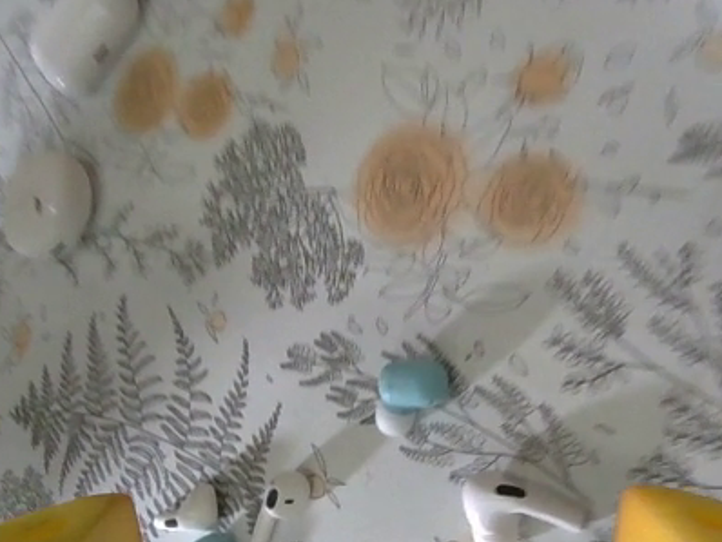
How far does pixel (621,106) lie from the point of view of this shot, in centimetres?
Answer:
That's 19.9 centimetres.
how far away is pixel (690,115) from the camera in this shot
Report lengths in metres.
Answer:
Somewhere near 0.189 metres.
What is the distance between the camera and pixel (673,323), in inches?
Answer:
Looks like 7.2 inches.
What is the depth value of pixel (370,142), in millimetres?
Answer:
It's roughly 244 millimetres from the lens.
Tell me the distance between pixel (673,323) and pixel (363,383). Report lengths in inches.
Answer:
roughly 3.8 inches
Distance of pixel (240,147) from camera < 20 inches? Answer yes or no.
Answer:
yes
